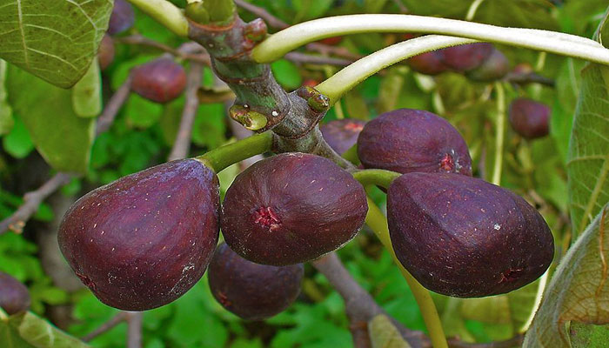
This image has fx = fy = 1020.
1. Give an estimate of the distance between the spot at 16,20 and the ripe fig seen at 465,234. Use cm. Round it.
15 centimetres.
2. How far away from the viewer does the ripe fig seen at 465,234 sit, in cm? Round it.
31 centimetres.
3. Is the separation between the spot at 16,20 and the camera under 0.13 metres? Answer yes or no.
No.
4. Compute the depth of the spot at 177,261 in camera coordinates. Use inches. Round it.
12 inches.
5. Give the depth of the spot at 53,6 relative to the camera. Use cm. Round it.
31 centimetres.
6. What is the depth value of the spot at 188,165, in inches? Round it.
12 inches.
